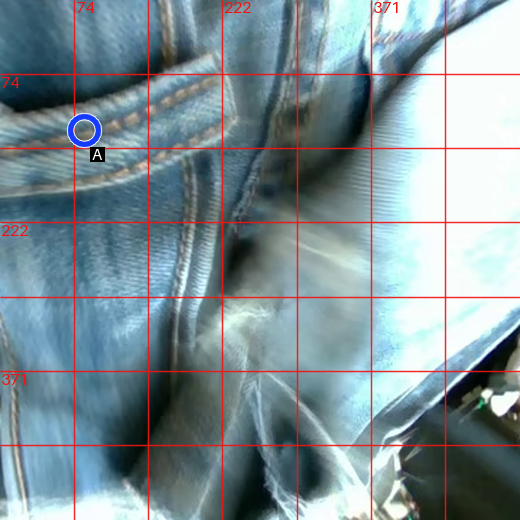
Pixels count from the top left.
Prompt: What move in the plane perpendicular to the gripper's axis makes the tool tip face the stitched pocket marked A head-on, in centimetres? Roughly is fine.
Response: Left by 3cm, then up by 5cm.

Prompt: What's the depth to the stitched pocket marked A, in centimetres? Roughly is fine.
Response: 9cm.

